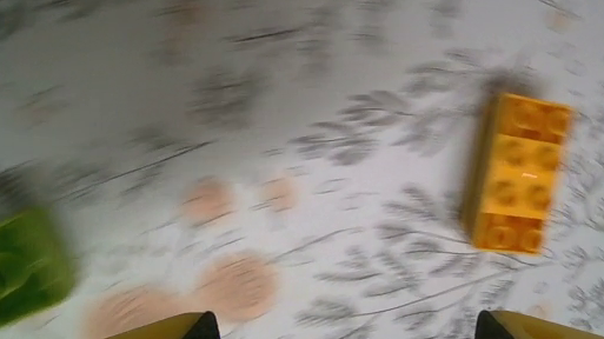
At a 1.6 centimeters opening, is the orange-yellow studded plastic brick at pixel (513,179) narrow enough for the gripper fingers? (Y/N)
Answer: N
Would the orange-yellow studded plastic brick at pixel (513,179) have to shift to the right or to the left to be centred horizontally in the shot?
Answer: left
